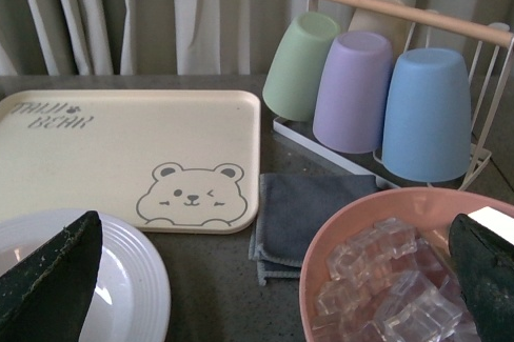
Would the gripper have to move left or right to meet the cup rack at pixel [421, 15]?
Right.
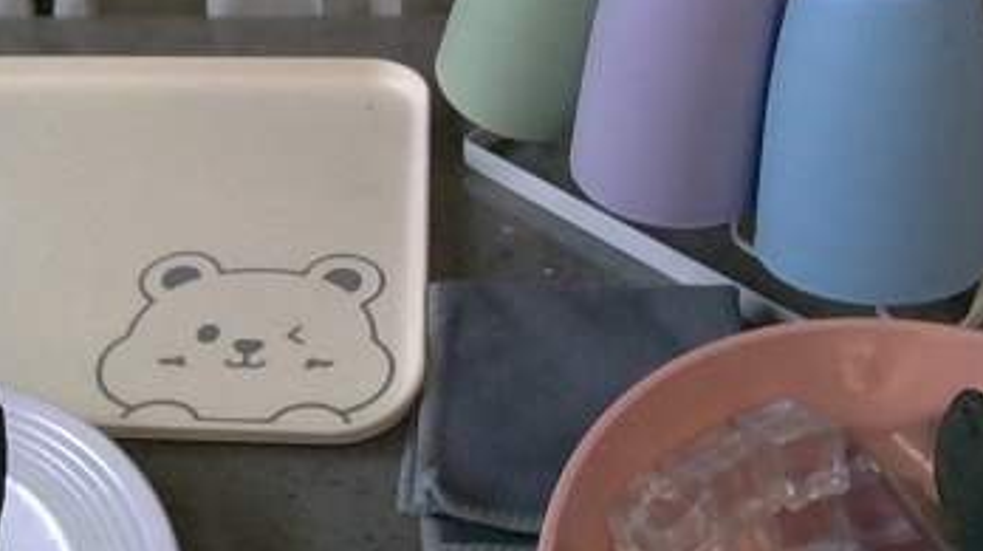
Would the gripper have to move left or right to meet the cup rack at pixel [775, 43]?
Right.
